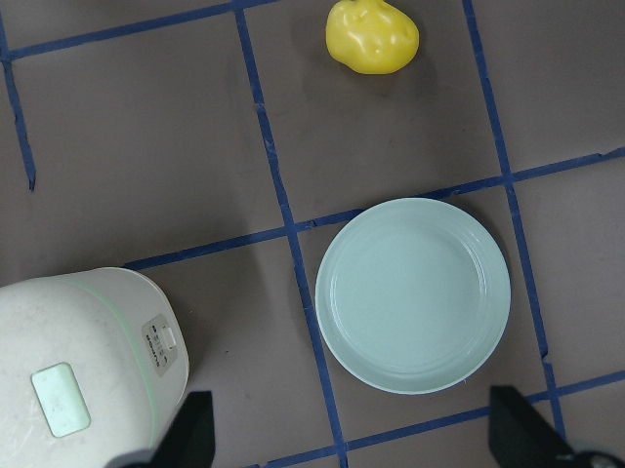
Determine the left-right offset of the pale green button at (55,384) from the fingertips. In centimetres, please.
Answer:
Left by 17.7cm.
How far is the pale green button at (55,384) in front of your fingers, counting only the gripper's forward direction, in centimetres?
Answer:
Around 12.3cm.
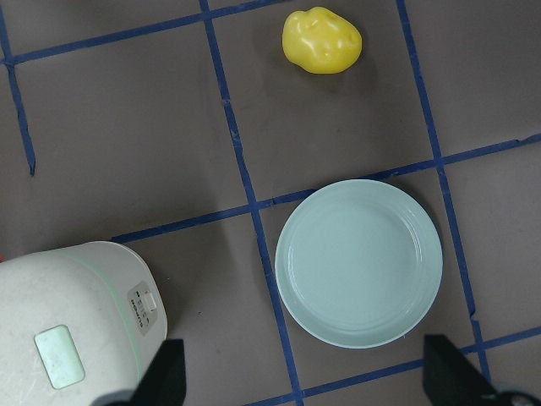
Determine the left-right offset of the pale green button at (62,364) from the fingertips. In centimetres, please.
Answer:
Left by 16.9cm.
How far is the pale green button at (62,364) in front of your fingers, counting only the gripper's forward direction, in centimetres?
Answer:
Around 12.5cm.
